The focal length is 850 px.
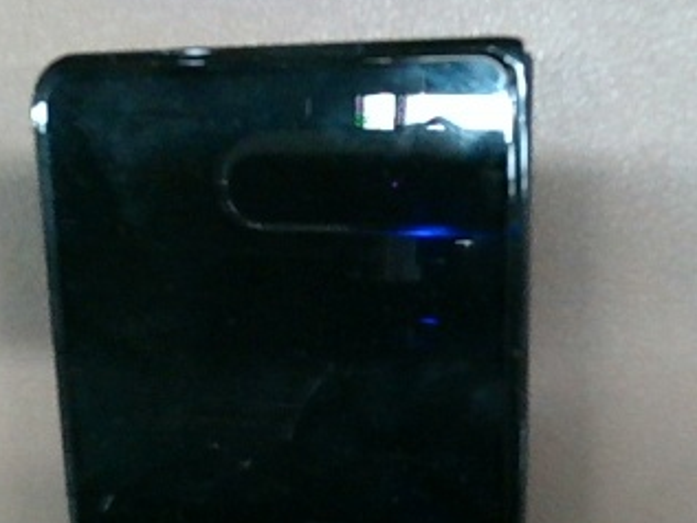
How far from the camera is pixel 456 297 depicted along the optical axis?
114 millimetres

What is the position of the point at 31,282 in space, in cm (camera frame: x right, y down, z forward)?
(-5.2, 0.4, 14.1)

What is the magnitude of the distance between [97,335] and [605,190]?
7.9 centimetres

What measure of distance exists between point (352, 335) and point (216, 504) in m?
0.033

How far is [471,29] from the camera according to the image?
130 mm

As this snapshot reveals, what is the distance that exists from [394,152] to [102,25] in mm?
53

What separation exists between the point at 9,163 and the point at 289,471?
67mm

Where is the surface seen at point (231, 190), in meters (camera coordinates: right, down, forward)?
(-0.016, -0.010, 0.119)

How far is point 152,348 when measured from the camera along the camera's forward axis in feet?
0.405

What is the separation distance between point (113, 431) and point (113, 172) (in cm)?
3.8

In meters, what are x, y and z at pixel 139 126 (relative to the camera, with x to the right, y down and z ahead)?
(-0.029, -0.018, 0.120)

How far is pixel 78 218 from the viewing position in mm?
123

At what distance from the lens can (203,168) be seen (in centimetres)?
11.9

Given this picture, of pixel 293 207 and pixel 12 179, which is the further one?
pixel 12 179

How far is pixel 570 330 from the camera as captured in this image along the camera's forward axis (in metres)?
0.133

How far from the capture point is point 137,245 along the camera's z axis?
12.2cm

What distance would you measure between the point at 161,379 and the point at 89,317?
0.046 feet

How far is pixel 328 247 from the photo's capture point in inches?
4.60

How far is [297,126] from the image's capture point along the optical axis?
0.116m
